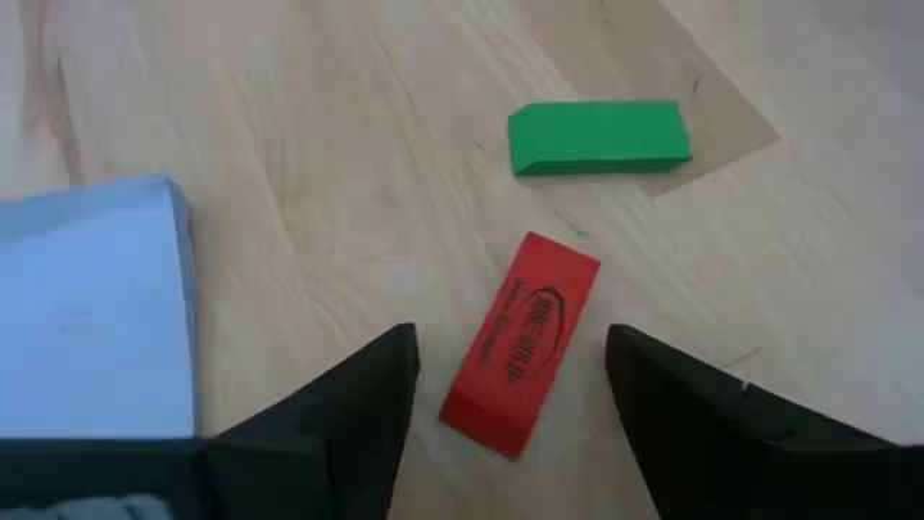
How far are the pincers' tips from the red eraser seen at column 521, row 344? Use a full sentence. The gap from the gripper tips to the red eraser seen at column 521, row 344 is around 4 mm.
